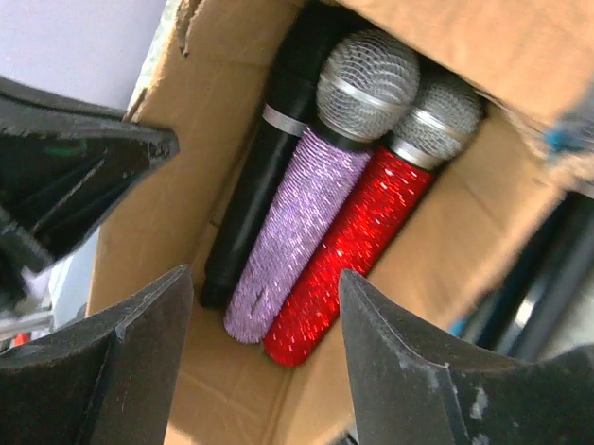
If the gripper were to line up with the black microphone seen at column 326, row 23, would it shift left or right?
Right.
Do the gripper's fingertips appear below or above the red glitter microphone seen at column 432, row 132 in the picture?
Below.
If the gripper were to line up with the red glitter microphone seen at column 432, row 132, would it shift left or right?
Right.
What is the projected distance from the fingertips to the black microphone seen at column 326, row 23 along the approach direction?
13.3 cm.
